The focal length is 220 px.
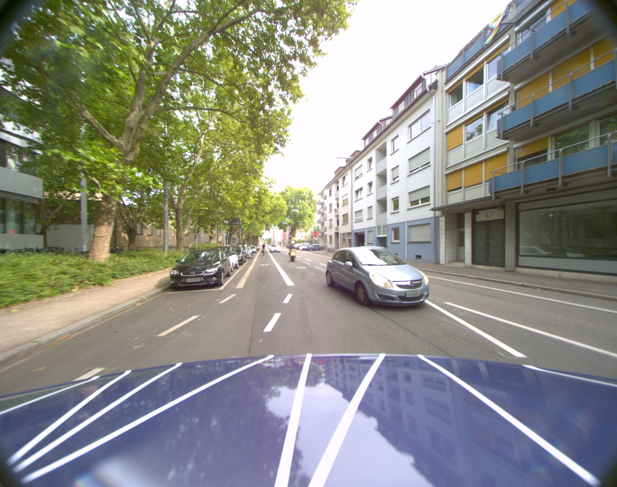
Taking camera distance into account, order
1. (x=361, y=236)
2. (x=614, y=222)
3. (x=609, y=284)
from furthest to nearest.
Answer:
(x=361, y=236)
(x=614, y=222)
(x=609, y=284)

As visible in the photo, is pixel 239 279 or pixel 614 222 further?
pixel 614 222

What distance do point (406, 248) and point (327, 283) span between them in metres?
12.7

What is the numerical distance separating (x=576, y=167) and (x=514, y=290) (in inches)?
182

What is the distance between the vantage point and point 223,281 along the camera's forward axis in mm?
8565

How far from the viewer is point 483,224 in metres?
11.9

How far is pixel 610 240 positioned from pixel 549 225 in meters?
4.53

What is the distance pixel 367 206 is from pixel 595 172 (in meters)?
18.6

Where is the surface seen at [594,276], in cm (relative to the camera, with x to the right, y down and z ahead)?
(1046, 113, 795)

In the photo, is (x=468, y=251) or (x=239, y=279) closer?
(x=239, y=279)

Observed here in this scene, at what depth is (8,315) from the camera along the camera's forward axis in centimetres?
482

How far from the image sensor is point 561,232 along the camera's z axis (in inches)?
431

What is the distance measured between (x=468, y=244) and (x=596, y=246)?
601 centimetres

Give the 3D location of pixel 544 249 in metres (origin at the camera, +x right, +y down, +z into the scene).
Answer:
(11.63, 0.16, 10.73)

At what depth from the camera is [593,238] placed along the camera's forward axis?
37.5 ft

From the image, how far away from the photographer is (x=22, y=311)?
200 inches

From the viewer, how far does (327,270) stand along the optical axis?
773 centimetres

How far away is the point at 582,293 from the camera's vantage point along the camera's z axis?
22.8ft

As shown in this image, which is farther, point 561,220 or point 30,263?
point 561,220

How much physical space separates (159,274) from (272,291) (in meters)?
7.89

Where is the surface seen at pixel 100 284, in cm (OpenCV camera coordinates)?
(-728, 135, 755)

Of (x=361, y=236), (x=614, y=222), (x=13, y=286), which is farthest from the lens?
(x=361, y=236)

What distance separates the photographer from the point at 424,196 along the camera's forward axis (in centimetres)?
1631
